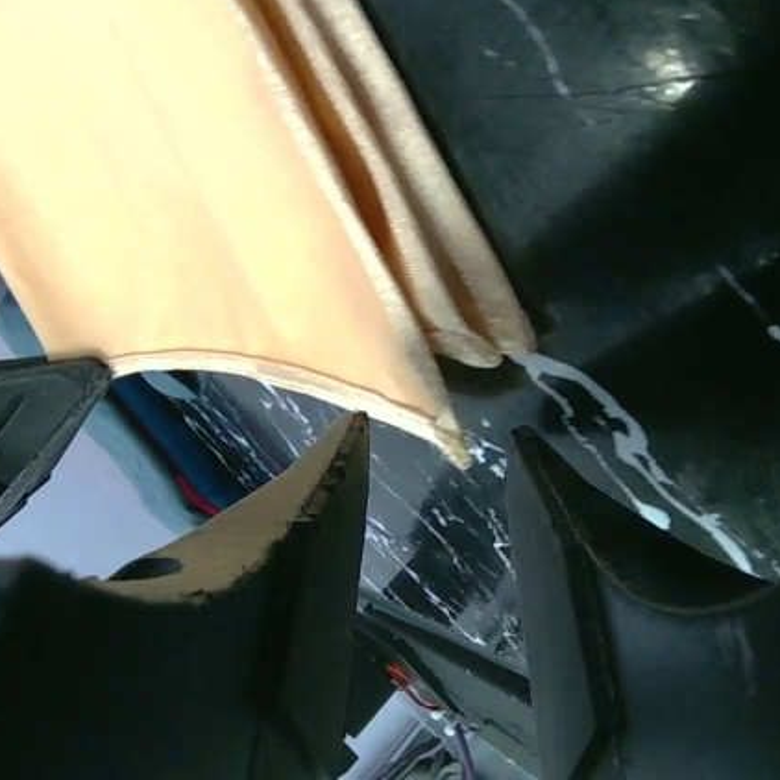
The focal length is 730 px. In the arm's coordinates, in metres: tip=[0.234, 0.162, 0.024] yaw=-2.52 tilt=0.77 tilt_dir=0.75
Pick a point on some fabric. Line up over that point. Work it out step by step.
Fabric: at (145, 85)
Where the gripper would land: (448, 424)
Gap right in the picture ≈ -0.095 m
Gap up in the picture ≈ 0.036 m
Picture right, in the arm's axes = (cos(yaw), sin(yaw)) = (cos(-2.52), sin(-2.52)) = (-0.813, -0.582)
Picture up, in the arm's axes = (-sin(yaw), cos(yaw)) = (0.582, -0.813)
Move = gap right × picture right + gap up × picture up = -0.095 × (-0.813, -0.582) + 0.036 × (0.582, -0.813) = (0.098, 0.026) m
New position = tip + move = (0.234, 0.162) + (0.098, 0.026) = (0.332, 0.188) m
Distance to move = √(0.098² + 0.026²) = 0.101 m
Lined up already (within 0.02 m)? 0.101 ≥ 0.02, so no
